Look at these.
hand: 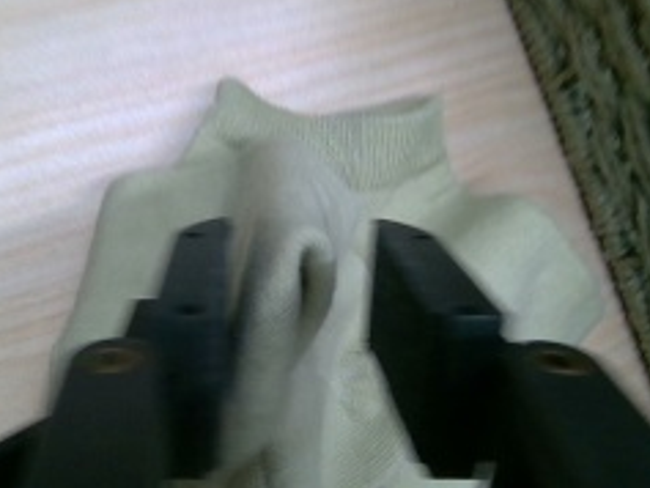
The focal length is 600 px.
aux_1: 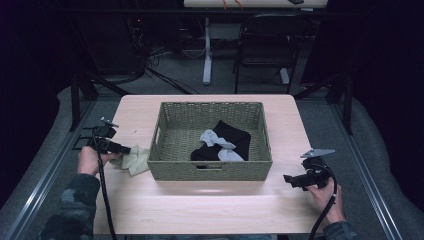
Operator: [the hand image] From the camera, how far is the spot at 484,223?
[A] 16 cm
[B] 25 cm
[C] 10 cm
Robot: [A] 16 cm
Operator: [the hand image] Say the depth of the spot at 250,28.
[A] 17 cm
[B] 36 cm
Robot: [A] 17 cm
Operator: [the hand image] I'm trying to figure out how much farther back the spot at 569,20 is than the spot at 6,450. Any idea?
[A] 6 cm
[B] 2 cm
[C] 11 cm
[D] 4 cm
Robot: [C] 11 cm
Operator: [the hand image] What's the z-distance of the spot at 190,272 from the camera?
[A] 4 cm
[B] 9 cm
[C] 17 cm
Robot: [B] 9 cm
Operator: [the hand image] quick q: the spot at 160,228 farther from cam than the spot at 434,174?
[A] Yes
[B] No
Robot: [B] No
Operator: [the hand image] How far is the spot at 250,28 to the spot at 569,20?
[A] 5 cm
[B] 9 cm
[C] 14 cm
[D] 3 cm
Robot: [B] 9 cm
